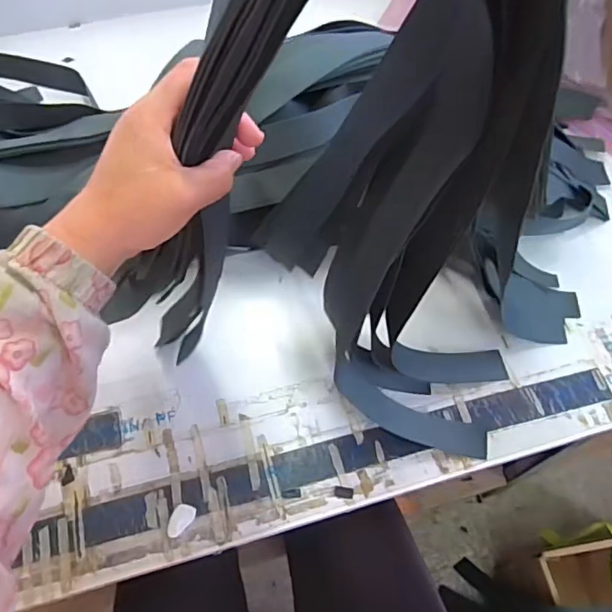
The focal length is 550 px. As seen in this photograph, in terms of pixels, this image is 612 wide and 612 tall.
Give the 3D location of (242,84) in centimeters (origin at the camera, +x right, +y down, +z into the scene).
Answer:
(-3.1, -10.7, 26.7)

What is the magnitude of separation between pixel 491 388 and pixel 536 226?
0.807 ft

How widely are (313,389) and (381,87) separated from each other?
0.369 meters

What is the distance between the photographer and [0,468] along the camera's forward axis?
277 mm

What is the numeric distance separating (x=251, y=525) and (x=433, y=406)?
0.764ft

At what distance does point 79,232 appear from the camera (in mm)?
310

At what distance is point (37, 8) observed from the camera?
35.70 inches

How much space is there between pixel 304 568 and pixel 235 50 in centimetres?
54.4

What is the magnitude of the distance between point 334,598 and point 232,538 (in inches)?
5.22

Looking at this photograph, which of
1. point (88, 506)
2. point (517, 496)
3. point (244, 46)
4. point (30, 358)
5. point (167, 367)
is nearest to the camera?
point (244, 46)

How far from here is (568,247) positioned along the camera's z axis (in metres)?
0.706

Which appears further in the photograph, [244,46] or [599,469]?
[599,469]

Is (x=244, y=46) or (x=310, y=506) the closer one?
(x=244, y=46)

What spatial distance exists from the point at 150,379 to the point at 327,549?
0.271 metres

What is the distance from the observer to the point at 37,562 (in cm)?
53.6

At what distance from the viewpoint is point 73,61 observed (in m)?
0.882

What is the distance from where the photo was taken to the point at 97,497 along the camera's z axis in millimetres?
565

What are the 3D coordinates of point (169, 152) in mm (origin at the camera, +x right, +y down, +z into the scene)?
(-77, -87, 314)

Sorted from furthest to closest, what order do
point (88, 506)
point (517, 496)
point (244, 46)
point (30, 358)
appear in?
point (517, 496)
point (88, 506)
point (30, 358)
point (244, 46)

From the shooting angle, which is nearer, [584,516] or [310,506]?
[310,506]

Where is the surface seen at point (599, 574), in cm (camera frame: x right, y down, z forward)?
(60.8, 55.7, 114.3)

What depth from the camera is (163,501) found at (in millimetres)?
564

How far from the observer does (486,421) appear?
610 mm
